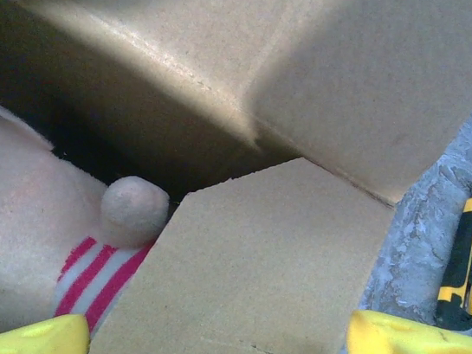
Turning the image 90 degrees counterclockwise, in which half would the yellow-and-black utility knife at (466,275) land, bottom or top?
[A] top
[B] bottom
A

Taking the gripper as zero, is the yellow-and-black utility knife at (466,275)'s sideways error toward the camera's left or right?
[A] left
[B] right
B

